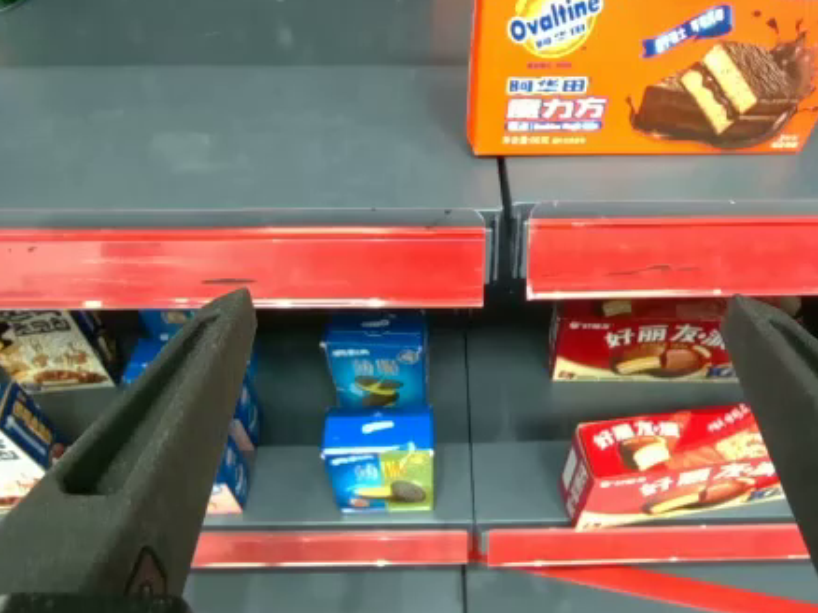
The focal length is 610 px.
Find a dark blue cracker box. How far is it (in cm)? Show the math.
Location: (374, 341)
Endpoints: (329, 360), (426, 360)
Size in pixels = 426 - 329 = 97 px
Real size ≈ 8.6 cm
Depth = focal length · real size / size in pixels = 610 · 8.6 / 97 = 54.1 cm
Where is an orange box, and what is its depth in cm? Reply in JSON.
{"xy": [607, 71], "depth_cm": 24.7}
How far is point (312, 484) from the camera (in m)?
0.56
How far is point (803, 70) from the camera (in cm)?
24.8
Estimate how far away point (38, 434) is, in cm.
50.2
